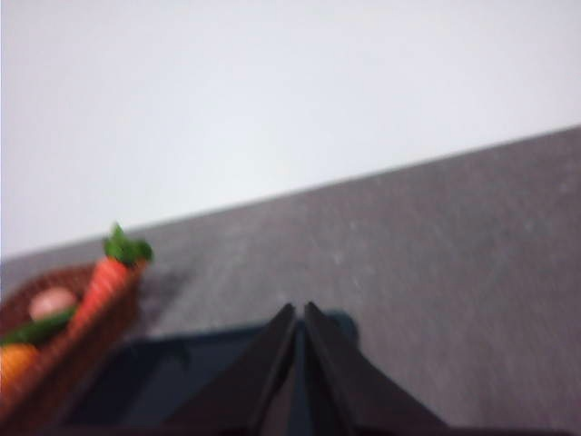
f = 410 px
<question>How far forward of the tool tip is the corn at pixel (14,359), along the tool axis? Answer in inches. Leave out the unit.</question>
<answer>9.5</answer>
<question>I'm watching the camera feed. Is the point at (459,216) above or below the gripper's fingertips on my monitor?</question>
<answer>above</answer>
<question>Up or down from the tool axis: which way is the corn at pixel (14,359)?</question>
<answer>down</answer>
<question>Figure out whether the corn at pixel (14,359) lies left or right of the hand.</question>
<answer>left</answer>
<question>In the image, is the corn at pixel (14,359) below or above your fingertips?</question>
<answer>below</answer>
